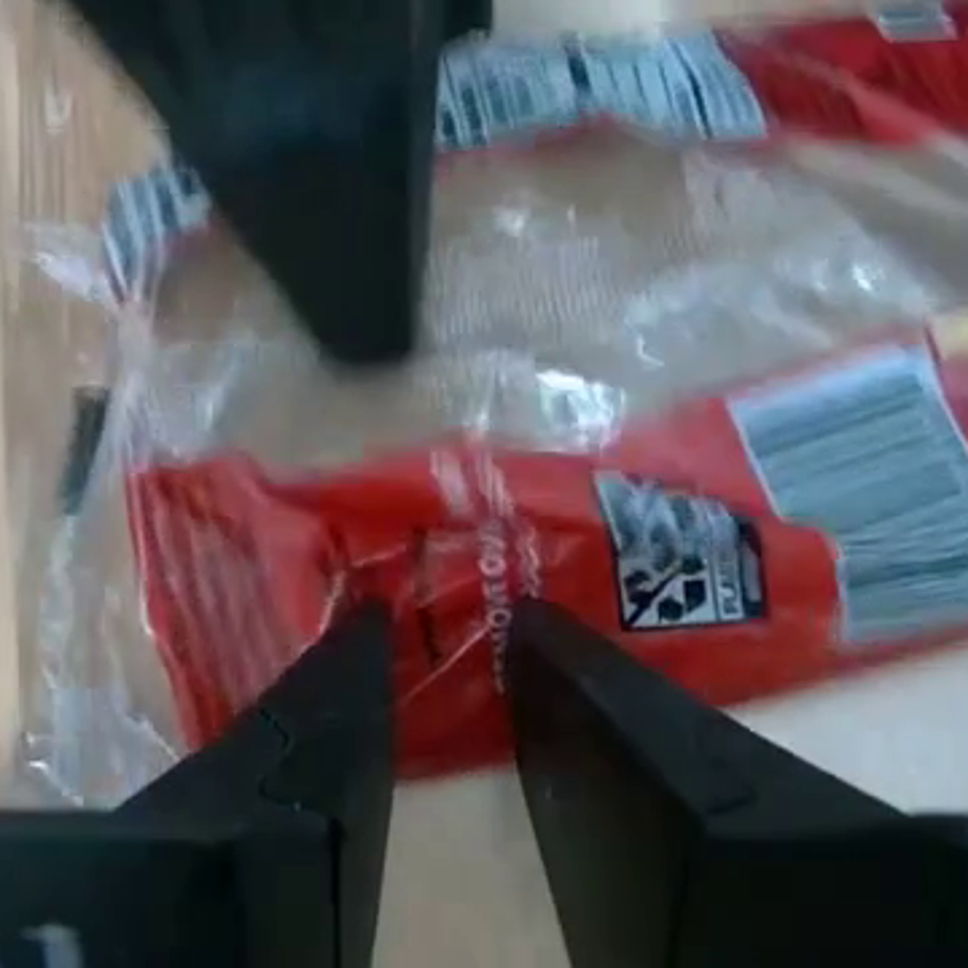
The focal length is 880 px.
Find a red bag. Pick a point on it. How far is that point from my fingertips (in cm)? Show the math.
Where the fingertips would meet: at (455, 636), depth ≈ 10.9 cm
Red bag: at (950, 485), depth ≈ 11.6 cm
Forward = object depth − fingertip depth = 11.6 − 10.9 = 0.7 cm
Right of the fingertips ≈ 6.7 cm
Down from the fingertips ≈ -1.9 cm
Total distance = √(forward² + right² + down²) = √(0.7² + 6.7² + (-1.9)²) = 7.0 cm
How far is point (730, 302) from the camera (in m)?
0.131
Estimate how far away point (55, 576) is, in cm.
12.6
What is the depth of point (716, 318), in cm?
13.0
